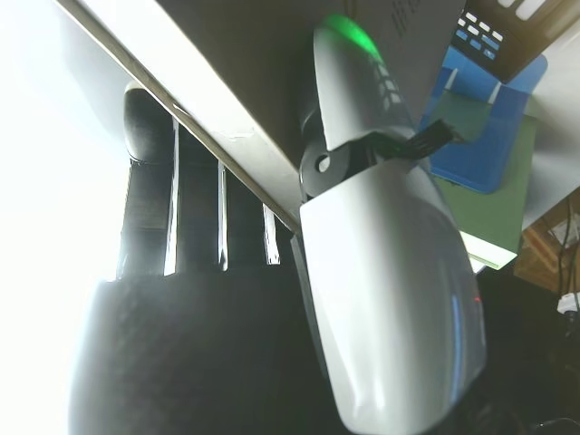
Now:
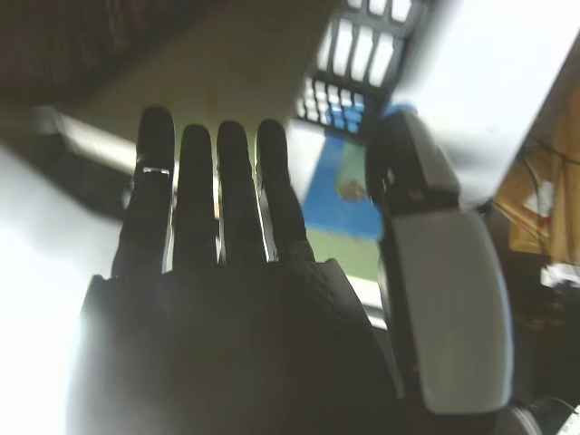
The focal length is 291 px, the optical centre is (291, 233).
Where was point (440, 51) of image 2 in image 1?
out of view
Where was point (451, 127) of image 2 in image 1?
[565, 104]
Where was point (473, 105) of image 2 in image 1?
out of view
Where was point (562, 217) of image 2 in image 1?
out of view
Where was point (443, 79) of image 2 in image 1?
out of view
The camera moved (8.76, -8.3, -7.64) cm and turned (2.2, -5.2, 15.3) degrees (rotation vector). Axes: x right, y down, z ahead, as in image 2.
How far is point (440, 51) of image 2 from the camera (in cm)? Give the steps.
Match in image 1: out of view, so can't triangulate
Estimated depth ~ 29.9 cm
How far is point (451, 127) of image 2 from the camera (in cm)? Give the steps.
Match in image 1: (565, 104)
Lens distortion: too large to triangulate
Estimated depth ~ 37.0 cm
